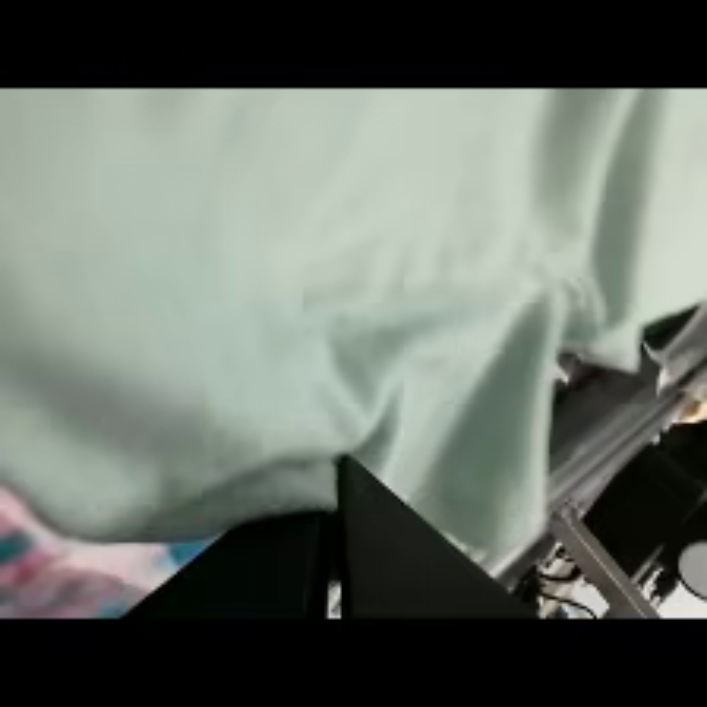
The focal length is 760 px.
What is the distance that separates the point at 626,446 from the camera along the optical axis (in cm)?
70.7

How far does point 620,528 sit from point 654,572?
55mm

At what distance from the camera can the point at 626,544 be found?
710 mm

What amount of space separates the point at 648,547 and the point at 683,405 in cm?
22.0

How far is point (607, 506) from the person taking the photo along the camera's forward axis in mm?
719

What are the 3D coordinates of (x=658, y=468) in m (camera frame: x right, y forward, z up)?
(0.307, 0.708, -0.097)

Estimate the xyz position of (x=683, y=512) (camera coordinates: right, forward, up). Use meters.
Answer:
(0.318, 0.681, -0.133)

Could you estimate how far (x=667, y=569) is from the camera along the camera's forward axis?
2.314ft

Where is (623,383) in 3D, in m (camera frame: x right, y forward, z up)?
(0.215, 0.554, -0.014)

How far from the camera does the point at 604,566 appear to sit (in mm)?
557

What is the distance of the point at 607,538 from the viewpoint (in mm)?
724

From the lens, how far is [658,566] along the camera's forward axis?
27.79 inches

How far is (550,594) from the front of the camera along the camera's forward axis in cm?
74.0

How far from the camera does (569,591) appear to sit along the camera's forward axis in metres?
0.757

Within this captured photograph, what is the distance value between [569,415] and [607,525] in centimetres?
24.5
